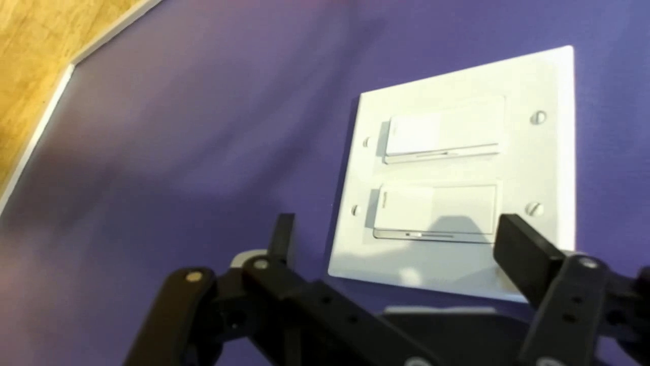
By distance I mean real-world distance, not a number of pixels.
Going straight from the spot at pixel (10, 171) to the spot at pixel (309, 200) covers 1.084 m.
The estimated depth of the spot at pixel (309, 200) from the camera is 0.261 m.
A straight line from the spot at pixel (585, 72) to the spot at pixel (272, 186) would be 0.209 m long.
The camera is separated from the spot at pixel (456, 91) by 0.215 m.
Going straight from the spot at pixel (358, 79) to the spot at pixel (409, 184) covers 0.104 m.
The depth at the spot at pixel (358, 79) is 0.276 m.
